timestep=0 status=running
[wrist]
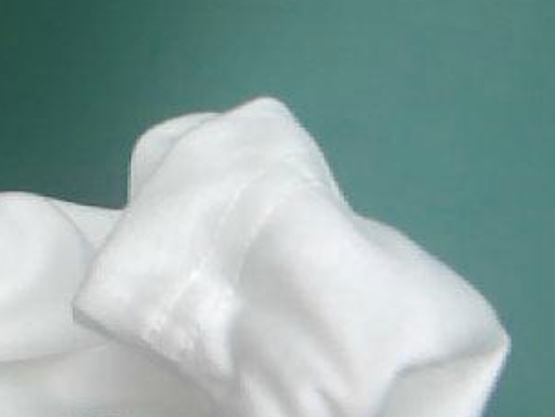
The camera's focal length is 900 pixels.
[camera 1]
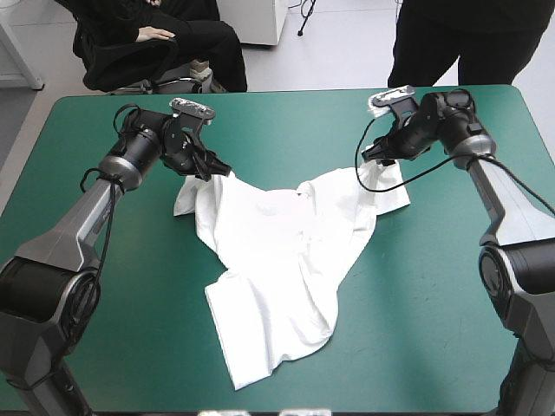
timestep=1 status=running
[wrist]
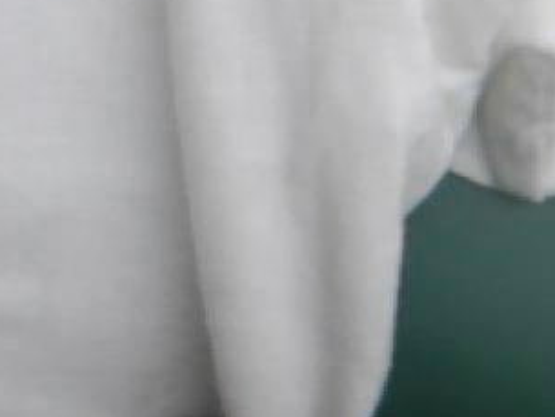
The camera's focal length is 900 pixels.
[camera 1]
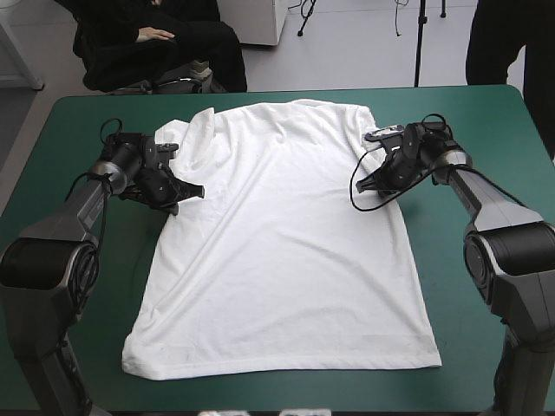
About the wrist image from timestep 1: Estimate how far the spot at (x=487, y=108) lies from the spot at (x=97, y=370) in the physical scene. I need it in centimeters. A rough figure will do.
6 cm.

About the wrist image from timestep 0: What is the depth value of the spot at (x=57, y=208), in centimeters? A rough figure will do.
20 cm.

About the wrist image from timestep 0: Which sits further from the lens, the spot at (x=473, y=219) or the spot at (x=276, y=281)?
The spot at (x=473, y=219).

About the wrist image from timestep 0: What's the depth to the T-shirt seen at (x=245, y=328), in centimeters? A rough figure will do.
14 cm.

